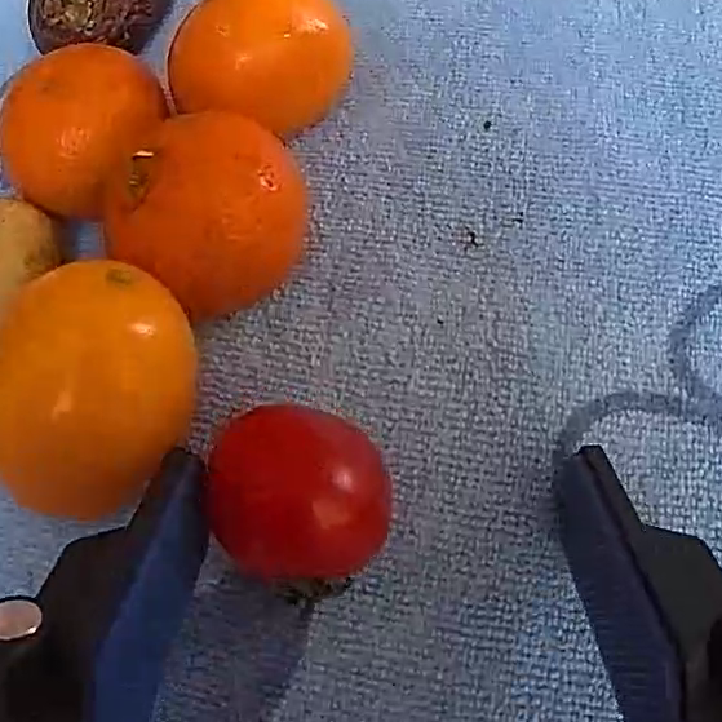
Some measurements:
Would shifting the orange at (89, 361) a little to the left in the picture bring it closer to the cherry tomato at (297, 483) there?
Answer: No.
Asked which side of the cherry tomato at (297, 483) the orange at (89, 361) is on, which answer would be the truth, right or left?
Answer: Left.
